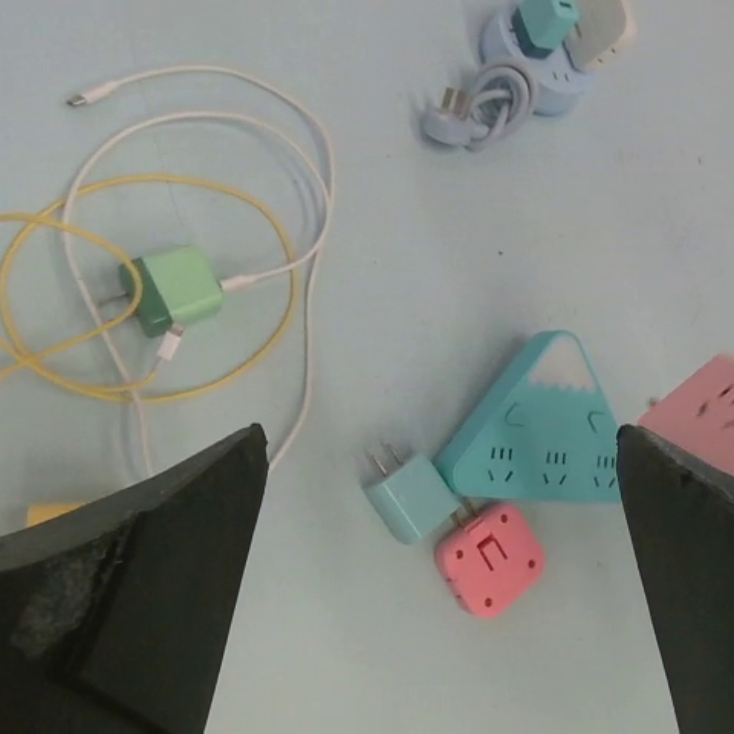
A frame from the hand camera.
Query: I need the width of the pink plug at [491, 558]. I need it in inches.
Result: Somewhere near 2.6 inches.
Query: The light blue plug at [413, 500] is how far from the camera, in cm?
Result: It's 36.2 centimeters away.
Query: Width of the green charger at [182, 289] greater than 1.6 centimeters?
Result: yes
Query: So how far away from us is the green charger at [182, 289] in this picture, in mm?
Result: I'd estimate 334 millimeters.
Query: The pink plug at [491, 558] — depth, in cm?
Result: I'd estimate 38.6 centimeters.
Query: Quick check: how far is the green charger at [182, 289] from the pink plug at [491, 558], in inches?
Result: Around 9.8 inches, point to point.
